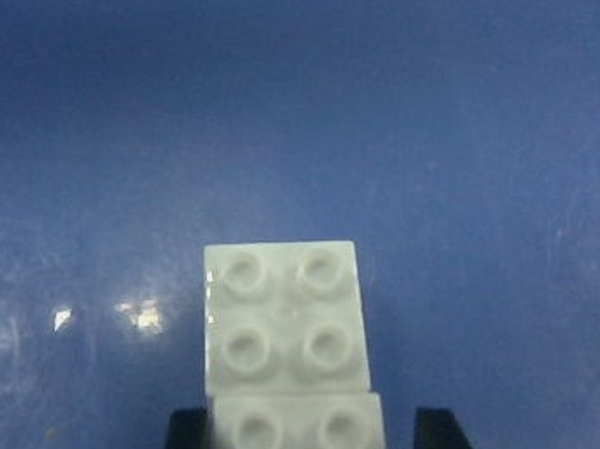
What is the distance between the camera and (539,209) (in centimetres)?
19.9

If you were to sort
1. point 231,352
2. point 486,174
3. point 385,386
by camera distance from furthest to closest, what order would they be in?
point 486,174
point 385,386
point 231,352

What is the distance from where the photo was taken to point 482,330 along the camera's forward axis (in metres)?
0.18

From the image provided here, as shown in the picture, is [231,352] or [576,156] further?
[576,156]

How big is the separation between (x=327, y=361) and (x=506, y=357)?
48 mm

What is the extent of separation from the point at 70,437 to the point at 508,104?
13.7 centimetres

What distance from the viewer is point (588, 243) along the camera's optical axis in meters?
0.20

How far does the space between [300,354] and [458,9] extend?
0.398 ft

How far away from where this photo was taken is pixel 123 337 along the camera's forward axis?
178 mm

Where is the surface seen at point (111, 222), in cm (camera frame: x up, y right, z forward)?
(0.0, -4.6, 19.0)

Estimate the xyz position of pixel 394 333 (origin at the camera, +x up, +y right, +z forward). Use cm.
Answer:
(-2.5, 2.1, 18.2)

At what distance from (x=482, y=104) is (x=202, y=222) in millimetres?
82

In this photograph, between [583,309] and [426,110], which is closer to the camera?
[583,309]

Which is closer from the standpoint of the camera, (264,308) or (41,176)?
(264,308)

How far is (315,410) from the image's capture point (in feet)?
0.50

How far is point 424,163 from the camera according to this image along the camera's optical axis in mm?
203

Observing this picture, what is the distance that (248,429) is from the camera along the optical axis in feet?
0.49

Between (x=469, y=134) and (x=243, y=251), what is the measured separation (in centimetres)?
7.6

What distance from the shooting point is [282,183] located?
198mm

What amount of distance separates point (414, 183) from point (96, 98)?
0.283 feet

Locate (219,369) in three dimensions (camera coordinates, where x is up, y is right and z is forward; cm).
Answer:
(-2.8, -1.6, 15.6)

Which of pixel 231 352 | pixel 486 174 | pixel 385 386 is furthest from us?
pixel 486 174

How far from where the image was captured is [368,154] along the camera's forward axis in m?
0.20
